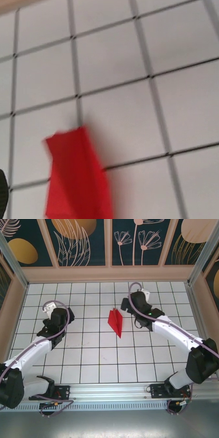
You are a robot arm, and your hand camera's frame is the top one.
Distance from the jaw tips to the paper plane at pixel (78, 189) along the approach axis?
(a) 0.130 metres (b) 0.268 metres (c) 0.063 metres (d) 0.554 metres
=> a
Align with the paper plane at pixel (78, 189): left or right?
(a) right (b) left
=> b
